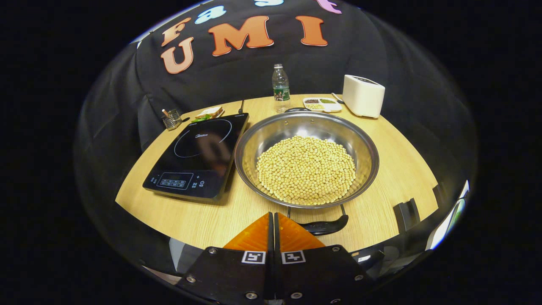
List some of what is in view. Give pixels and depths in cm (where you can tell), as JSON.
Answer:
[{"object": "small white divided dish", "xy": [319, 106], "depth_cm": 46.4}, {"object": "flat black glass induction cooktop", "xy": [199, 154]}, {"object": "white boxy appliance", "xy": [363, 96], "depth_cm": 34.1}, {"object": "round light-wood table", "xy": [393, 169]}, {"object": "clear plastic water bottle", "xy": [280, 87]}]

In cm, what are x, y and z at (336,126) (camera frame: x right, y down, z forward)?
(14.6, -7.5, 27.3)

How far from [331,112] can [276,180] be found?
389 millimetres

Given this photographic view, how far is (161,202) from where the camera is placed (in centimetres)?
21.7

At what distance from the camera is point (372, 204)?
0.174 metres

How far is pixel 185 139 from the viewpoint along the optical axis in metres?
0.332

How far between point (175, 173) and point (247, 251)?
0.798 ft

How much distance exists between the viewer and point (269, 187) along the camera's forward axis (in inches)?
8.65

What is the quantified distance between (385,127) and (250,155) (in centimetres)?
46.8

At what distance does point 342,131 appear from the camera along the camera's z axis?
265 millimetres

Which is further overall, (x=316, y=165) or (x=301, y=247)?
(x=316, y=165)

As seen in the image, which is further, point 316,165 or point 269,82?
point 269,82

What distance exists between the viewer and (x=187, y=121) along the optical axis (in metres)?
0.577

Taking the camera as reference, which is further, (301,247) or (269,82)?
(269,82)

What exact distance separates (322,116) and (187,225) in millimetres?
378

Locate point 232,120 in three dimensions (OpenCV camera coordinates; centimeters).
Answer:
(-11.3, -11.6, 37.3)

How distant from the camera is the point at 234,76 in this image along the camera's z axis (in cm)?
62.1

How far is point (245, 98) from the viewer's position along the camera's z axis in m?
0.736
